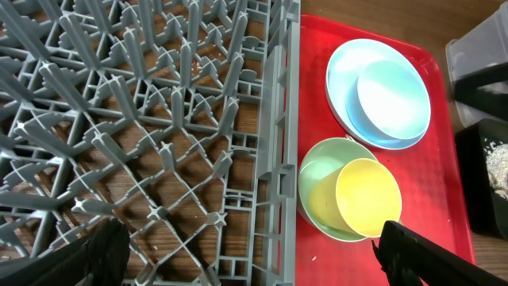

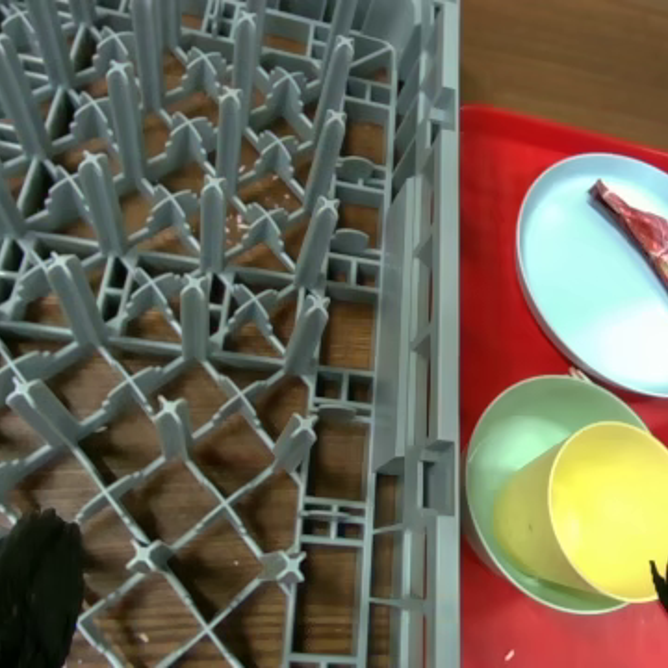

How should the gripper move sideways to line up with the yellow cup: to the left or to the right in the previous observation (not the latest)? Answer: Right
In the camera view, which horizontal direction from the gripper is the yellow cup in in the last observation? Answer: Right
